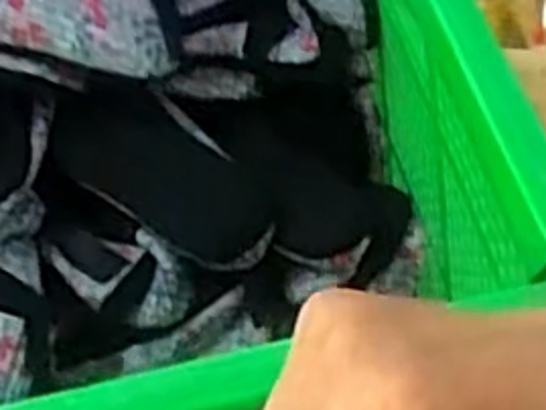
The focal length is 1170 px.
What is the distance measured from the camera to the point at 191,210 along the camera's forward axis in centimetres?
85.0

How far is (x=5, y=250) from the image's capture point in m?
0.85

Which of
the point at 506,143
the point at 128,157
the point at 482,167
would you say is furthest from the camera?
the point at 128,157

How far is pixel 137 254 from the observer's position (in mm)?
856

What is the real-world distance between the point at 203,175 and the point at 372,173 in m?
0.24

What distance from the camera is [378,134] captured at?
0.96 m

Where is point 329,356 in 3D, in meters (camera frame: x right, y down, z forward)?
(0.012, 0.032, 0.245)

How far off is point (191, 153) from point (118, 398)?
1.341 feet

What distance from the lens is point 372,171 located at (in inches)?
40.87

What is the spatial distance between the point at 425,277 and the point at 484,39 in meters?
0.31

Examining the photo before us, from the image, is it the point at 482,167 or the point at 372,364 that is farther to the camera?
the point at 482,167

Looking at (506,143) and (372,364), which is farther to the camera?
(506,143)

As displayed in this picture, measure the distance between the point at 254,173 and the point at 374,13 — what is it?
0.14 metres

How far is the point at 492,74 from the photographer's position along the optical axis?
1.873ft

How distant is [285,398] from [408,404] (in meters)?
0.03

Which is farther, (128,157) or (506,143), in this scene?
(128,157)

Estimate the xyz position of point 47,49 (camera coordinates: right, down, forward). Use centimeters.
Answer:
(-15.0, -10.5, 82.3)

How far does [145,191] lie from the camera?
0.85 metres

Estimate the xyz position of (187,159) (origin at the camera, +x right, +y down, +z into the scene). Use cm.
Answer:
(-5.9, -3.2, 84.6)

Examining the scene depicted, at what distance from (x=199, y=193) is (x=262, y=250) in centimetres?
7.6

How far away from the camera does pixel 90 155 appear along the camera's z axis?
847mm

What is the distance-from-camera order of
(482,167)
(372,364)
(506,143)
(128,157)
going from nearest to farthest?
(372,364)
(506,143)
(482,167)
(128,157)

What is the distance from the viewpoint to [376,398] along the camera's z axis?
23.0 centimetres
